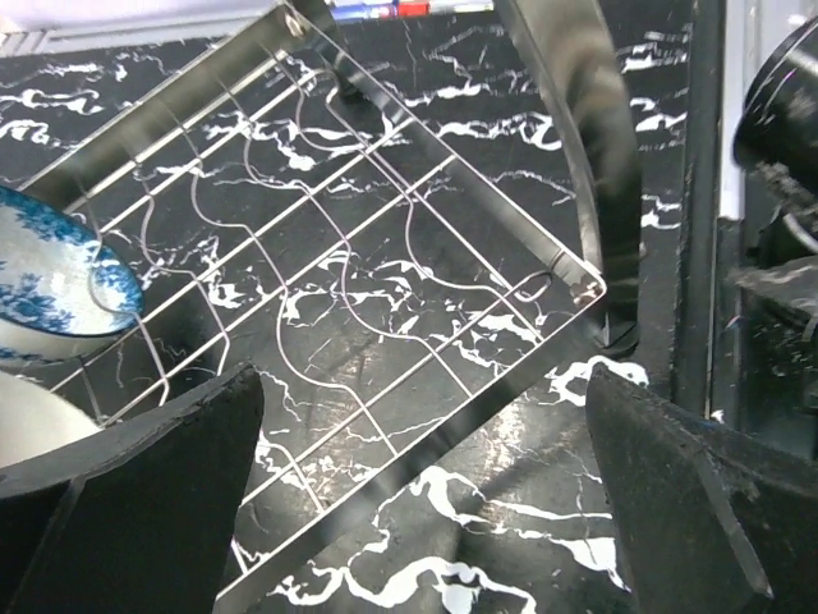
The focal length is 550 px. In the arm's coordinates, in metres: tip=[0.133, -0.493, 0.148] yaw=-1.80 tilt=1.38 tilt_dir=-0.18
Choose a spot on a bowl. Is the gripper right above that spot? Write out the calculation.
Bowl: pixel (0, 259)
Spot straight below the gripper: (496, 476)
Gap right in the picture ≈ -0.260 m
Gap up in the picture ≈ 0.117 m
Picture right, in the arm's axes = (cos(yaw), sin(yaw)) = (cos(-1.80), sin(-1.80)) = (-0.227, -0.974)
Picture up, in the arm's axes = (-sin(yaw), cos(yaw)) = (0.974, -0.227)
Move = gap right × picture right + gap up × picture up = -0.260 × (-0.227, -0.974) + 0.117 × (0.974, -0.227) = (0.173, 0.227) m
New position = tip + move = (0.133, -0.493) + (0.173, 0.227) = (0.306, -0.266) m
Length of the move = √(0.173² + 0.227²) = 0.285 m
Lined up (within 0.02 m)? 0.285 ≥ 0.02, so no
